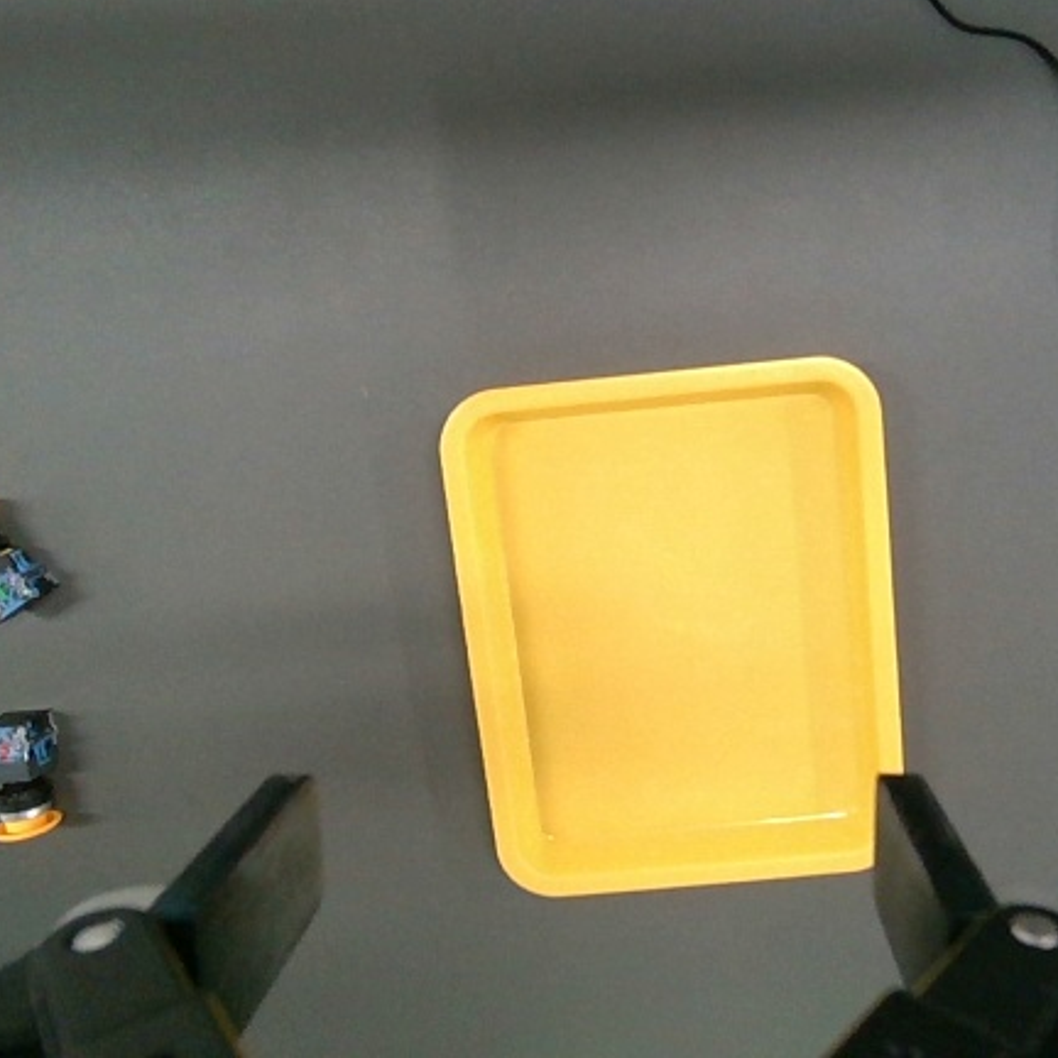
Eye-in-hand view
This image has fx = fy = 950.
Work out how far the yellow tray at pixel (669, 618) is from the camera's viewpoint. 0.612 m
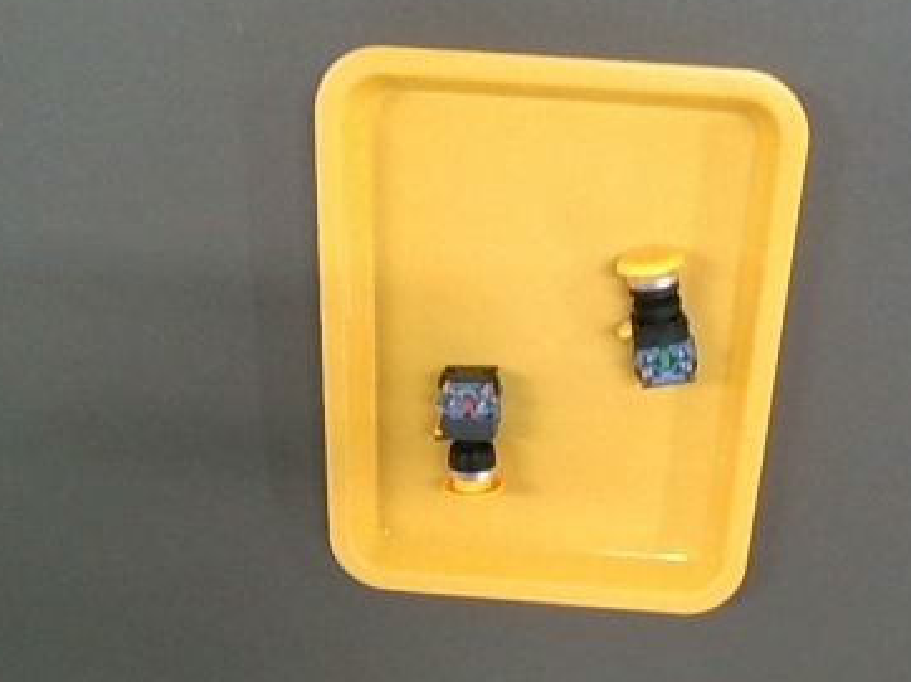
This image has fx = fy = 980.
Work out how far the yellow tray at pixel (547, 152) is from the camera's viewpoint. 0.551 m
